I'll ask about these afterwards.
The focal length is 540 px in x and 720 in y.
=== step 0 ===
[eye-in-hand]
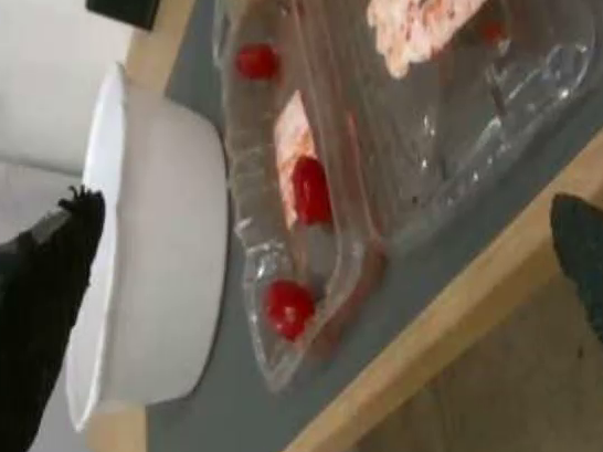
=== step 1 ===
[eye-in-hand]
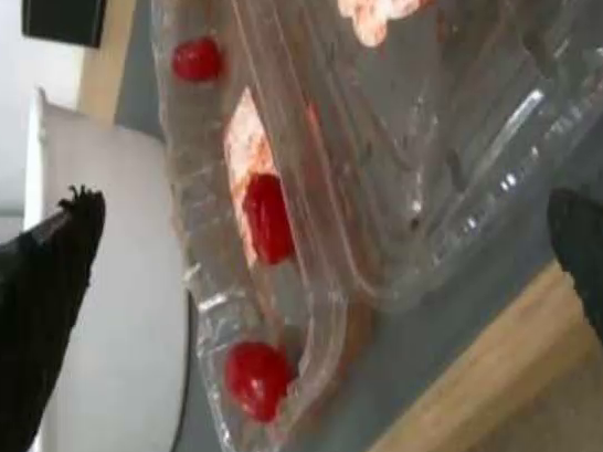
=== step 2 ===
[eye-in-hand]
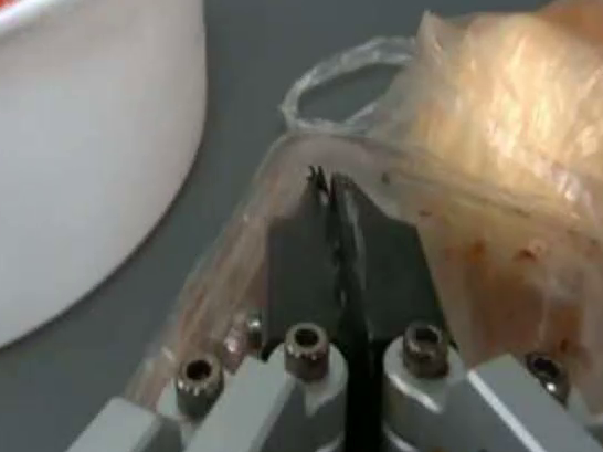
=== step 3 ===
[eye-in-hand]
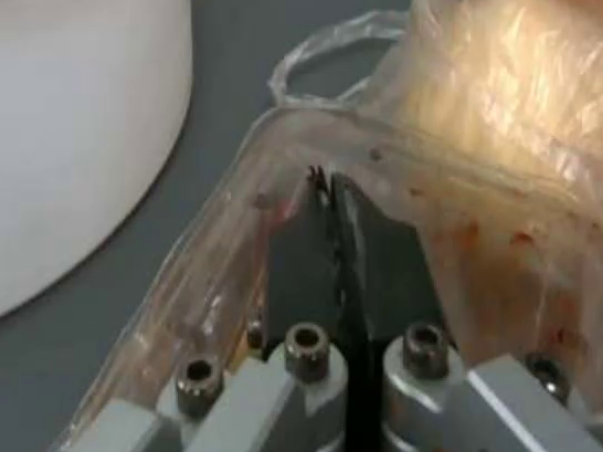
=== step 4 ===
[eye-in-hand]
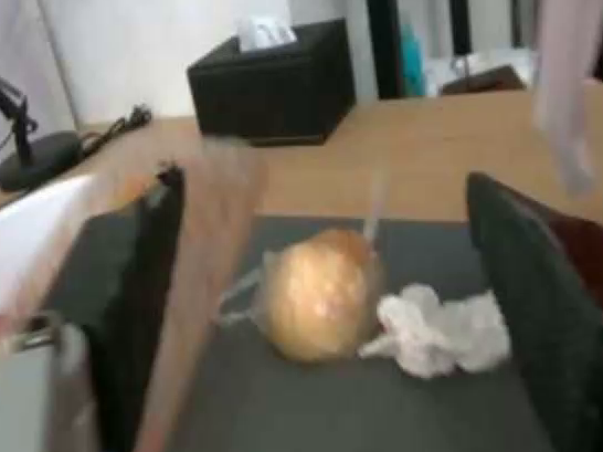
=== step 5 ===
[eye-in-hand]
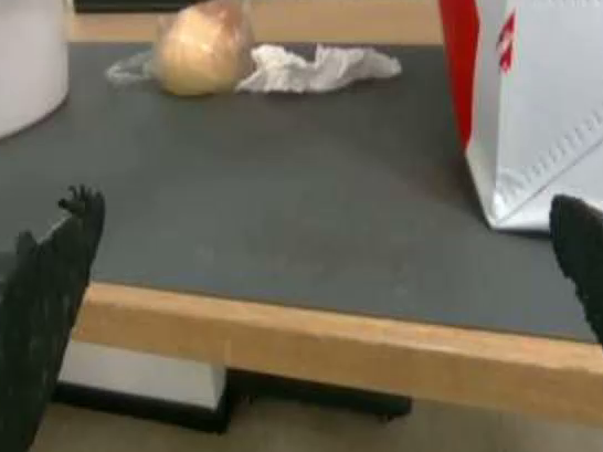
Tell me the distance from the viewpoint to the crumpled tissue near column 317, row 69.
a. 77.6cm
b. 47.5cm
b.

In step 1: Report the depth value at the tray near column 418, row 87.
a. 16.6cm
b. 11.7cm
a.

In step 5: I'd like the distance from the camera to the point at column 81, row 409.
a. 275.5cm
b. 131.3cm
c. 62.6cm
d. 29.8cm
b.

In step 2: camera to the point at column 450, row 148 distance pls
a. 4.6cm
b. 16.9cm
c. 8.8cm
b.

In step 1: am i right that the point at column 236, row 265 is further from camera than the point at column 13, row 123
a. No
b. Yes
a.

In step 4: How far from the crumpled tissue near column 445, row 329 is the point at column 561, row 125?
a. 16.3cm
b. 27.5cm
a.

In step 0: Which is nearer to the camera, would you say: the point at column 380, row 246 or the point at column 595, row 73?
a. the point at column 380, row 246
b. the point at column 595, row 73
b.

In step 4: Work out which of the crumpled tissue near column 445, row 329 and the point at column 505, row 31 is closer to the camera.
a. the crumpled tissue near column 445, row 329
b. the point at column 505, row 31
a.

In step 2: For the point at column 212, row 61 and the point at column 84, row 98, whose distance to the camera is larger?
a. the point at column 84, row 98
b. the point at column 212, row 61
b.

